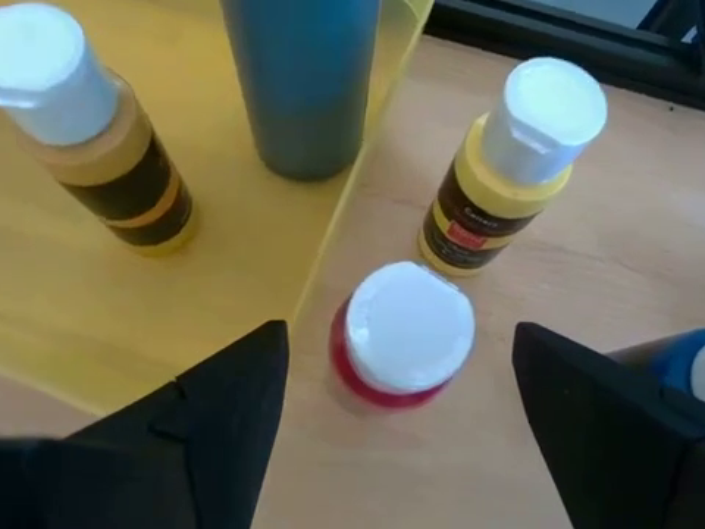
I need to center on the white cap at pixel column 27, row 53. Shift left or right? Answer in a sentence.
Relative to the gripper, the white cap at pixel column 27, row 53 is on the left.
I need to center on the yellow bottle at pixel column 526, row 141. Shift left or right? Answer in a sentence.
Relative to the gripper, the yellow bottle at pixel column 526, row 141 is on the right.
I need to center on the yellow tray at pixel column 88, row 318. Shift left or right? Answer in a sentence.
Relative to the gripper, the yellow tray at pixel column 88, row 318 is on the left.
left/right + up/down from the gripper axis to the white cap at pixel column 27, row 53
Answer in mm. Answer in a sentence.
The alignment correction needed for the white cap at pixel column 27, row 53 in the end effector's frame is 88 millimeters left and 62 millimeters up.
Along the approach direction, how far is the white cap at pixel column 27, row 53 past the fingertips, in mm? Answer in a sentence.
For the fingertips to be even with the white cap at pixel column 27, row 53, the arm must advance 24 millimeters.
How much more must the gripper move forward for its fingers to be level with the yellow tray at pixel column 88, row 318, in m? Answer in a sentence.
Moving straight along its axis, the tool tip reaches the level of the yellow tray at pixel column 88, row 318 after 0.074 meters.
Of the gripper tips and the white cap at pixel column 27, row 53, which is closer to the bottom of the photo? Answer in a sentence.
The gripper tips are nearer the bottom of the photo than the white cap at pixel column 27, row 53.
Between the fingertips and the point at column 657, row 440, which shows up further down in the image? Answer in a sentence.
In the image, the point at column 657, row 440 appears further down.
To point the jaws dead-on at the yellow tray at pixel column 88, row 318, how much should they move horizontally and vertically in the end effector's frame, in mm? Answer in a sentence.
In the gripper's frame, pointing the fingers straight at the yellow tray at pixel column 88, row 318 calls for a shift of 120 millimeters left and 32 millimeters down.
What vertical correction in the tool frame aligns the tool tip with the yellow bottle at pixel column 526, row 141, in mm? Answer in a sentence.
The gripper's vertical error to the yellow bottle at pixel column 526, row 141, expressed in its own frame, is 42 millimeters up.
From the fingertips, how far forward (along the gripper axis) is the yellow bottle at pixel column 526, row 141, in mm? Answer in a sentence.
Ignoring sideways offset, the yellow bottle at pixel column 526, row 141 is ahead of the fingertips along the tool axis by 28 millimeters.
